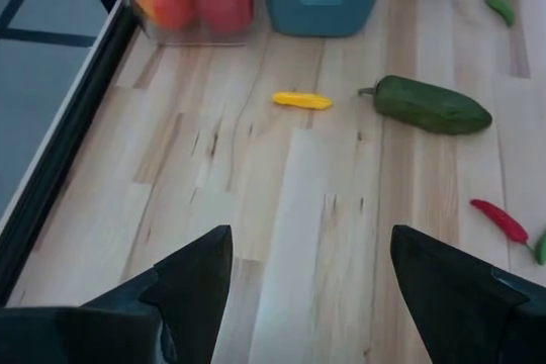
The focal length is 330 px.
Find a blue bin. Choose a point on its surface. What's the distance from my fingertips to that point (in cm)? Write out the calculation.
Where the fingertips would meet: at (312, 242), depth ≈ 11.0 cm
Blue bin: at (304, 18), depth ≈ 37.7 cm
Ahead = object depth - fingertip depth = 37.7 - 11.0 = 26.7 cm
Right of the fingertips ≈ 1.6 cm
Down from the fingertips ≈ -21.2 cm
Total distance = sqrt(ahead^2 + right^2 + down^2) = sqrt(26.7^2 + 1.6^2 + (-21.2)^2) = 34.1 cm
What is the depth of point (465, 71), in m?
0.382
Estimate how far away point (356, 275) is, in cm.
29.6
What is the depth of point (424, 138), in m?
0.349
